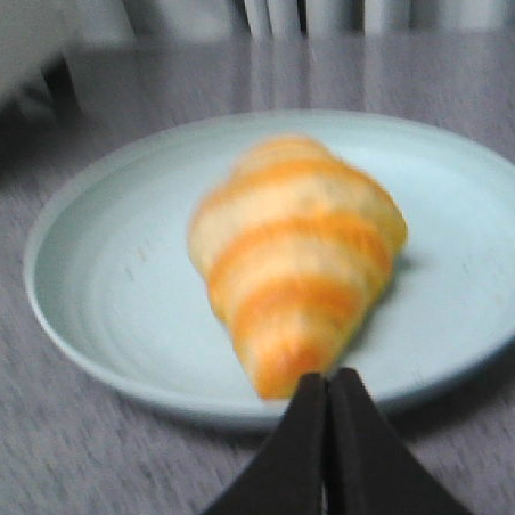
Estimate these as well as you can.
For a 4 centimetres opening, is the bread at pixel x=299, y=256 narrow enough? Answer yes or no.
No

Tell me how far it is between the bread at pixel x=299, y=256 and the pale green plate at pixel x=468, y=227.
Roughly 101 millimetres in a straight line.

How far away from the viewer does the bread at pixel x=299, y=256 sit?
The camera is 184 millimetres from the bread at pixel x=299, y=256.

